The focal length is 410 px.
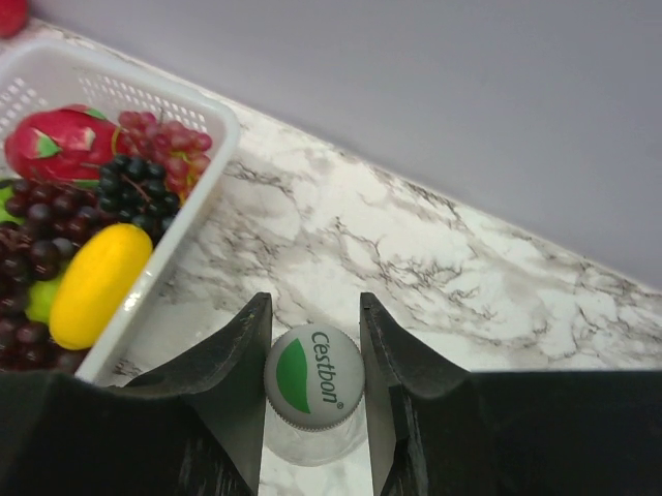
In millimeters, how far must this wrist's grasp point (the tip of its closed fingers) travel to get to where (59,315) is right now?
274

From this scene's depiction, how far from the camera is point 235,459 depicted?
86 millimetres

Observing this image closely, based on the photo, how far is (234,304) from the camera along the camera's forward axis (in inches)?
16.81

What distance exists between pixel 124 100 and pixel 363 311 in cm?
41.9

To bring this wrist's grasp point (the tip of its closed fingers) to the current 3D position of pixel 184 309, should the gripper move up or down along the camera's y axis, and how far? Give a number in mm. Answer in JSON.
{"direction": "down", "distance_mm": 43}

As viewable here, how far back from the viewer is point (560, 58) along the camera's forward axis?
0.883 ft

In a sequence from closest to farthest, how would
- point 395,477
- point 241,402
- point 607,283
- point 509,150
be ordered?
1. point 395,477
2. point 241,402
3. point 509,150
4. point 607,283

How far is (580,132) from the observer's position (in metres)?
0.313

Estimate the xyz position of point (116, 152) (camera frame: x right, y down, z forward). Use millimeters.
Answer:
(-220, -99, 407)

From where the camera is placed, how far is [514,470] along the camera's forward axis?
0.031 m

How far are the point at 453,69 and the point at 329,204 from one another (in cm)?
19.9

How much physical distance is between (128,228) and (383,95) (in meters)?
0.257

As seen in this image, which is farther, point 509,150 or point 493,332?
point 493,332

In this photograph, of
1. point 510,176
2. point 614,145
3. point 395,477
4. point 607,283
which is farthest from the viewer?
point 607,283

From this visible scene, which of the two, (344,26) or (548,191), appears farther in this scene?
(548,191)

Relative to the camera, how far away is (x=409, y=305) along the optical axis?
42.7cm

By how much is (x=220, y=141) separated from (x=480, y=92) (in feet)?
0.771

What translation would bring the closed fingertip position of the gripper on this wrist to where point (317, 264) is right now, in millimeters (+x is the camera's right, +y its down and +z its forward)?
(-12, -5, 293)

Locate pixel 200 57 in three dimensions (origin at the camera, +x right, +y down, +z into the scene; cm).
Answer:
(-15.7, -22.7, 47.4)

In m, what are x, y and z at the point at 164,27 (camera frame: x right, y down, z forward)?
(-0.192, -0.253, 0.456)

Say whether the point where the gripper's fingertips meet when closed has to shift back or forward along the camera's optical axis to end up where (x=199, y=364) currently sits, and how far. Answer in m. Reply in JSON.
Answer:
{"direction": "back", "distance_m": 0.065}

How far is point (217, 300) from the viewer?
42.8 cm

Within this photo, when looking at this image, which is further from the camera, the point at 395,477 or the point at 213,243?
the point at 213,243

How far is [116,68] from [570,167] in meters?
0.440

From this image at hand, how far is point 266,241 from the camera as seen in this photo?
1.479ft

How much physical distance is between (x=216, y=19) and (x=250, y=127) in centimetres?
12.9

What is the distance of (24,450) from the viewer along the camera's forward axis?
0.109ft
